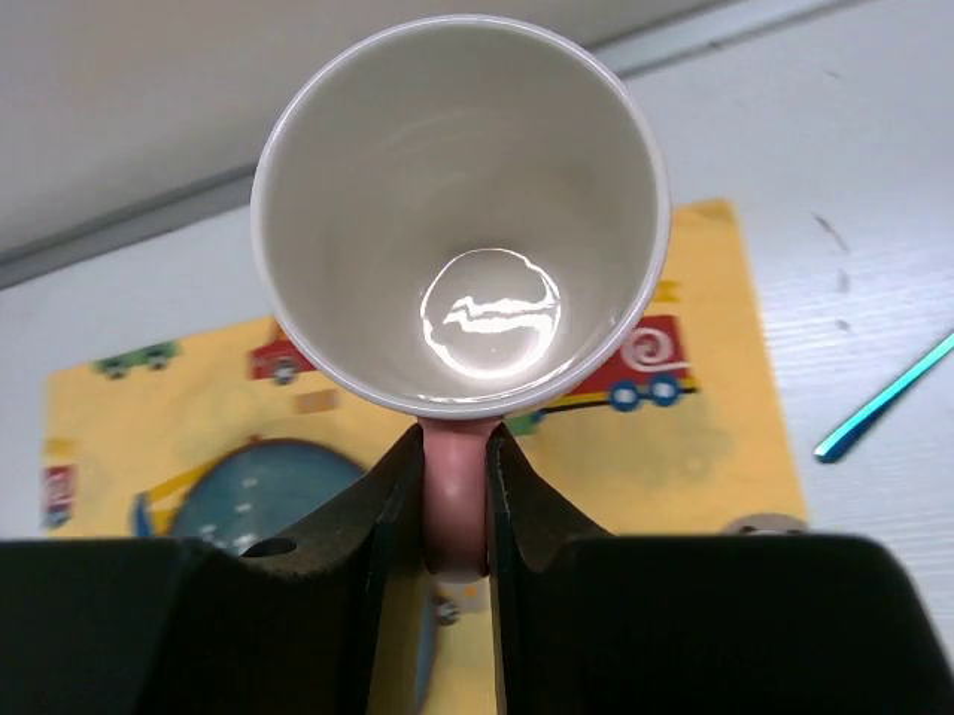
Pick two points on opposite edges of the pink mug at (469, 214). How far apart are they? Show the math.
Physical size: about 7.6 cm
Opposite edges: (270, 289), (655, 145)
Size in pixels = sqrt((655 - 270)^2 + (289 - 145)^2) = 411 px
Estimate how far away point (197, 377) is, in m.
0.436
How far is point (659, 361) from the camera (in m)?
0.315
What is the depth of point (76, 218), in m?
0.491
